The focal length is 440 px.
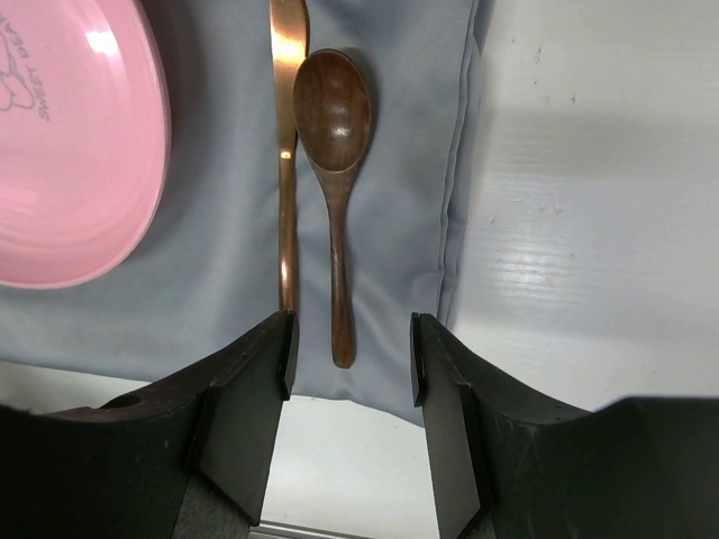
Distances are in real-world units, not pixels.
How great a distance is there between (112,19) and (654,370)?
29.9 centimetres

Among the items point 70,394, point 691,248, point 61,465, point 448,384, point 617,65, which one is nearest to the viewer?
point 61,465

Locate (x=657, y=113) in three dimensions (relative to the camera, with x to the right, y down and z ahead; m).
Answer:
(0.114, -0.060, 0.172)

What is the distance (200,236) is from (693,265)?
236mm

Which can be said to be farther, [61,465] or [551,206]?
[551,206]

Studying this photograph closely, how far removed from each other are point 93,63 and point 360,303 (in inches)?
6.37

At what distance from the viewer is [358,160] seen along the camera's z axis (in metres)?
0.189

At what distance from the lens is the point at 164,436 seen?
0.201 ft

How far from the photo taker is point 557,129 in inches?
7.07

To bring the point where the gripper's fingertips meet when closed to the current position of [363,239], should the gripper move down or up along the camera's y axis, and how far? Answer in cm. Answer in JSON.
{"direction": "up", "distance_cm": 3.2}

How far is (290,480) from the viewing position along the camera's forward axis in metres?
0.311

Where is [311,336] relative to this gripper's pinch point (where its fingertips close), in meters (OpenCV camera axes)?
(-0.026, 0.020, 0.097)

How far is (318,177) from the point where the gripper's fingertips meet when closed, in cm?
7.6

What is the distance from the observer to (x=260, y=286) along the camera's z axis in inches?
9.23

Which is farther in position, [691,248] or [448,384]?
[691,248]

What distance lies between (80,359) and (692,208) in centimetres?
34.1

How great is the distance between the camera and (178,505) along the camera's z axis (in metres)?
0.068

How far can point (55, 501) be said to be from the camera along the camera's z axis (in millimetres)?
46

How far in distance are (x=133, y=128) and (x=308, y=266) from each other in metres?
0.102

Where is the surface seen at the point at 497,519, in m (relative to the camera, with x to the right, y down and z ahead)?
(0.019, 0.037, 0.064)

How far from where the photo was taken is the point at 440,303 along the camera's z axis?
22.1 centimetres

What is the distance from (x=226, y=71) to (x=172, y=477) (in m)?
0.170

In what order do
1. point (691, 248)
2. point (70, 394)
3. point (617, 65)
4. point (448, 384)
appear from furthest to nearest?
point (70, 394) > point (691, 248) > point (617, 65) > point (448, 384)

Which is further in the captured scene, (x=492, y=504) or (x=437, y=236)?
(x=437, y=236)

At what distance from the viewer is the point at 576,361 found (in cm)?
23.0

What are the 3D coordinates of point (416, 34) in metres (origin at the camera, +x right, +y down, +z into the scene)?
(0.018, -0.090, 0.170)

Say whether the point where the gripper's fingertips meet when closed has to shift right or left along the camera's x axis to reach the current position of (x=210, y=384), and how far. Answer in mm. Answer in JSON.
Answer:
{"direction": "left", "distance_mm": 25}
